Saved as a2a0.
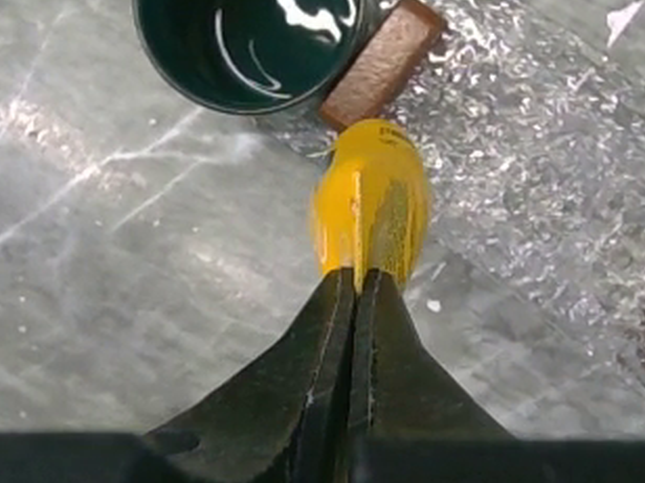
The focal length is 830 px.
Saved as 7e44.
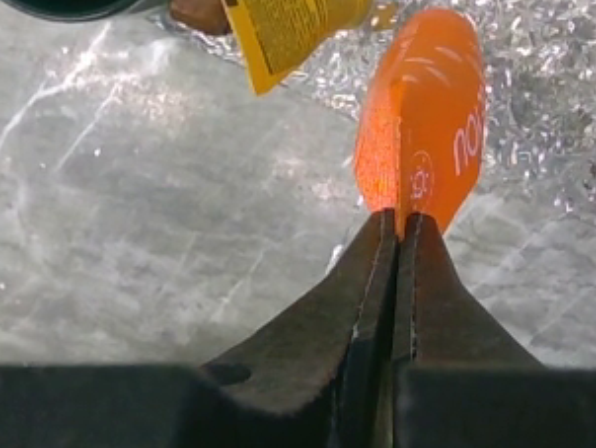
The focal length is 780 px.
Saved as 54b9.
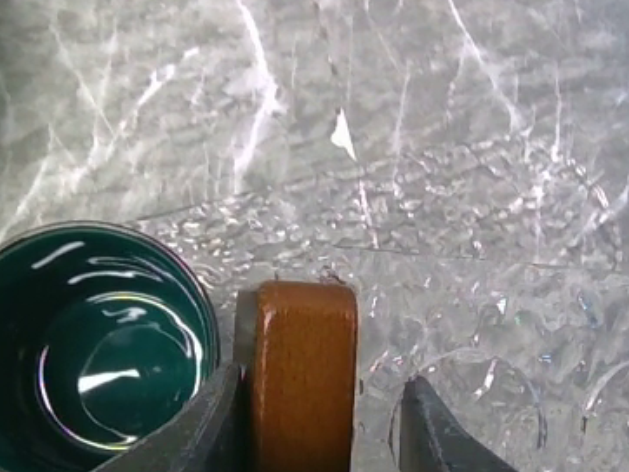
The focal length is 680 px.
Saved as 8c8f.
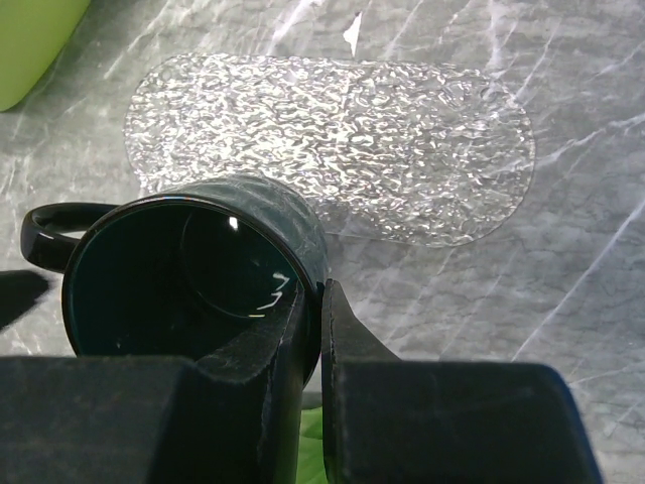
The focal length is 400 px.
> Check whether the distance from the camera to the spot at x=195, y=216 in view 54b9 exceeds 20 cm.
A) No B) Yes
B)
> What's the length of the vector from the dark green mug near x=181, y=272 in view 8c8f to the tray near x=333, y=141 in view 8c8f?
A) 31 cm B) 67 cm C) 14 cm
C)
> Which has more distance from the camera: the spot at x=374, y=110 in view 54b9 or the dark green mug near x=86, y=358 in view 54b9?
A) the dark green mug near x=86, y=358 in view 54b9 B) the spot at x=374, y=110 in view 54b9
B)
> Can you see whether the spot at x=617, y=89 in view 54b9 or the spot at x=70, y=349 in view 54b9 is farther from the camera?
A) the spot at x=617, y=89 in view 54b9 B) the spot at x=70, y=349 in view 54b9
A)
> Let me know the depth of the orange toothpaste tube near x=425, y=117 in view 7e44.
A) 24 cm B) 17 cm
B)
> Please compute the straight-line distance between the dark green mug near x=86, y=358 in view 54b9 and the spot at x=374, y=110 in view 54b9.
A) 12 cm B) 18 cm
B)
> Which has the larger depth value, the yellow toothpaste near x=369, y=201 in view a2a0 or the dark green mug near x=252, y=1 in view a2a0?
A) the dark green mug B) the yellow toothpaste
A)
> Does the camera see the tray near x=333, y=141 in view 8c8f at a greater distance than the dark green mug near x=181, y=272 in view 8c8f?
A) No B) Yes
B)
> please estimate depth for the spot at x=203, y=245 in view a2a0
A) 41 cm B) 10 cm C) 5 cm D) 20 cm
A)
